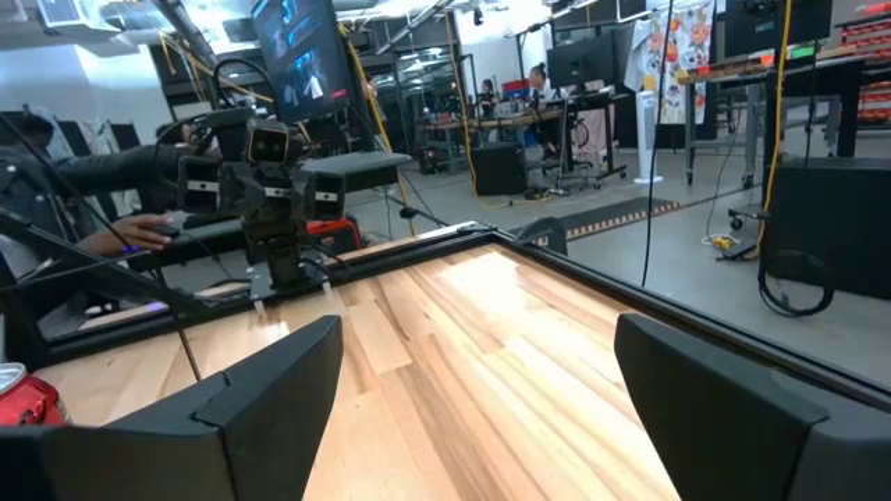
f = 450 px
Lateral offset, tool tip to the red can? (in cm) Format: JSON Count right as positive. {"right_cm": -19.8}
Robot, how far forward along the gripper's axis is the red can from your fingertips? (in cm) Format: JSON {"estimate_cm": 7.0}
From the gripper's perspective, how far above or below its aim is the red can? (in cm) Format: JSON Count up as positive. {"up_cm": -8.1}
